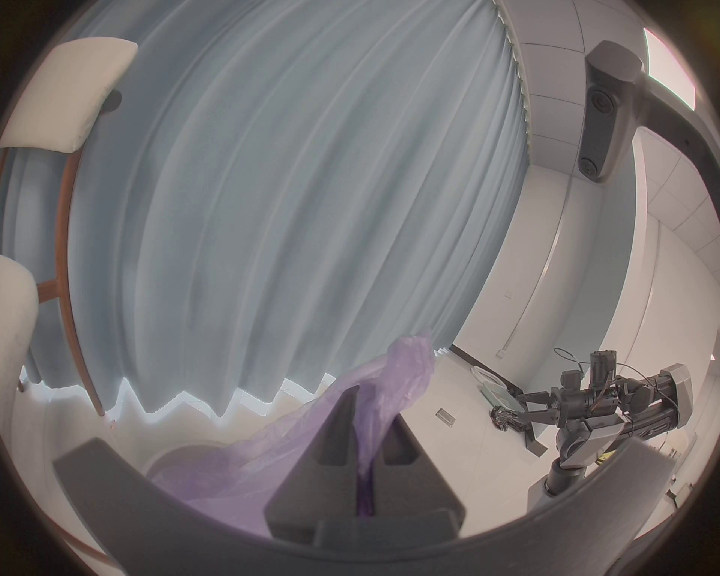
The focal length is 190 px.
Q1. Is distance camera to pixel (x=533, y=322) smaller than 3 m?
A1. Yes

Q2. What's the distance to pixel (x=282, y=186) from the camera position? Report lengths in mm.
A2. 325 mm from the camera.

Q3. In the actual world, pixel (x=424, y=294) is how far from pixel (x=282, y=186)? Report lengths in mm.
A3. Approximately 935 mm.

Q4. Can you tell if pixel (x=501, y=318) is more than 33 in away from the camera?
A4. Yes

